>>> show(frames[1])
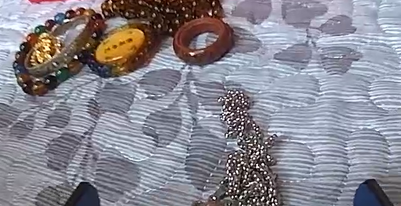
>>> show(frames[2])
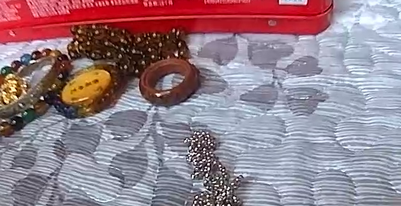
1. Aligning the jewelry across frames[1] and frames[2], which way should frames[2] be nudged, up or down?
up
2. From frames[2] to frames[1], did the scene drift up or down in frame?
up
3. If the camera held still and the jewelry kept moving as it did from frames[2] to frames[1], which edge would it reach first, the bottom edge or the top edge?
the top edge
